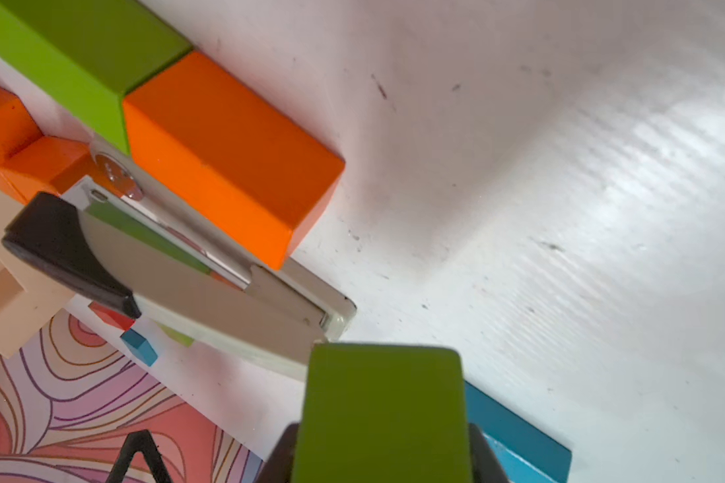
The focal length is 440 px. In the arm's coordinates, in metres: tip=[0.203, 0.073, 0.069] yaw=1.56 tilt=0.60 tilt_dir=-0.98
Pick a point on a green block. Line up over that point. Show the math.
Green block: at (381, 466)
Going straight down, the gripper lands at: (394, 447)
Gap right in the image ≈ 0.003 m
Gap up in the image ≈ 0.020 m, ignoring height (the point only appears below the landing spot because of the viewpoint)
Image right, in the arm's axes = (cos(yaw), sin(yaw)) = (cos(1.56), sin(1.56)) = (0.011, 1.000)
Image up, in the arm's axes = (-sin(yaw), cos(yaw)) = (-1.000, 0.011)
Move = gap right × image right + gap up × image up = 0.003 × (0.011, 1.000) + 0.020 × (-1.000, 0.011) = (-0.020, 0.003) m
New position = tip + move = (0.203, 0.073) + (-0.020, 0.003) = (0.183, 0.076) m
Distance to move = √((-0.020)² + 0.003²) = 0.02022 m
Lined up to begin with (within 0.02 m)? 0.02022 ≥ 0.02, so no
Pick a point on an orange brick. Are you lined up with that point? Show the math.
Orange brick: at (56, 160)
Going straight down, the gripper lands at: (394, 447)
Gap right in the image ≈ -0.227 m
Gap up in the image ≈ -0.051 m, ignoring height (the point only appears above the landing spot because of the viewpoint)
Image right, in the arm's axes = (cos(yaw), sin(yaw)) = (cos(1.56), sin(1.56)) = (0.011, 1.000)
Image up, in the arm's axes = (-sin(yaw), cos(yaw)) = (-1.000, 0.011)
Move = gap right × image right + gap up × image up = -0.227 × (0.011, 1.000) + (-0.051) × (-1.000, 0.011) = (0.049, -0.228) m
New position = tip + move = (0.203, 0.073) + (0.049, -0.228) = (0.252, -0.155) m
Distance to move = √(0.049² + (-0.228)²) = 0.233 m
Lined up (within 0.02 m)? 0.233 ≥ 0.02, so no
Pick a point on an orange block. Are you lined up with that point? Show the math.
Orange block: at (223, 150)
Going straight down, the gripper lands at: (394, 447)
Gap right in the image ≈ -0.076 m
Gap up in the image ≈ 0.021 m
Image right, in the arm's axes = (cos(yaw), sin(yaw)) = (cos(1.56), sin(1.56)) = (0.011, 1.000)
Image up, in the arm's axes = (-sin(yaw), cos(yaw)) = (-1.000, 0.011)
Move = gap right × image right + gap up × image up = -0.076 × (0.011, 1.000) + 0.021 × (-1.000, 0.011) = (-0.022, -0.076) m
New position = tip + move = (0.203, 0.073) + (-0.022, -0.076) = (0.181, -0.003) m
Distance to move = √((-0.022)² + (-0.076)²) = 0.079 m
Lined up (within 0.02 m)? 0.079 ≥ 0.02, so no
